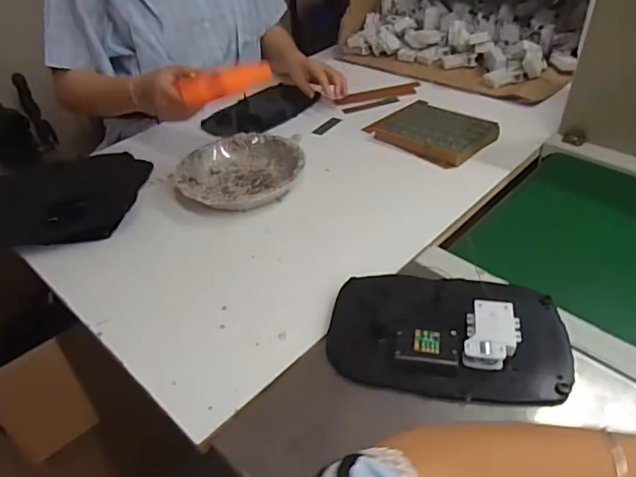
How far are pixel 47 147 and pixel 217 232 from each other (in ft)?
4.143

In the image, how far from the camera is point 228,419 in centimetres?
46.1

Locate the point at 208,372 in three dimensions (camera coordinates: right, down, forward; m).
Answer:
(-0.111, 0.136, 0.509)

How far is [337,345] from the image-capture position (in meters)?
0.498

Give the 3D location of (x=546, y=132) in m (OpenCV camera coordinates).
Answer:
(0.365, -0.170, 0.803)

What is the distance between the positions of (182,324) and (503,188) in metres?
0.479

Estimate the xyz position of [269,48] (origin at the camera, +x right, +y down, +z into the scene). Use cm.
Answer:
(-10.4, -40.8, 107.9)

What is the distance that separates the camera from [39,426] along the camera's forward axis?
787mm

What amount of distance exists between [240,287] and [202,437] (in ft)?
0.628

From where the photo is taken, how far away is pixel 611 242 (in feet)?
2.516

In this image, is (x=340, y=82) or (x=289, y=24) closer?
(x=340, y=82)

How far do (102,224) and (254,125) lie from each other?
0.346 m

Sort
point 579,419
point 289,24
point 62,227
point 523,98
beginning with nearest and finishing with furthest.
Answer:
point 579,419
point 62,227
point 523,98
point 289,24

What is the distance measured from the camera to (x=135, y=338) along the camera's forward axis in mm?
551

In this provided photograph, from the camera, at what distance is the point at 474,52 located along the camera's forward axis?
102.2 centimetres

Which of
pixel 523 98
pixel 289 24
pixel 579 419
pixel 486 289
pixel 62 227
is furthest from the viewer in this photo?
pixel 289 24

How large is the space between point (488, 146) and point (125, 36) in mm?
655

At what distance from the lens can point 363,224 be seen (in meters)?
0.673

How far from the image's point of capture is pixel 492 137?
0.807 m

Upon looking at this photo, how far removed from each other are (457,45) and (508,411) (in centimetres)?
82.8

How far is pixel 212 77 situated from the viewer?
67.5 cm

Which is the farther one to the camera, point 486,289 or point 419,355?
point 486,289

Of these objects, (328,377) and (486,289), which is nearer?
(328,377)
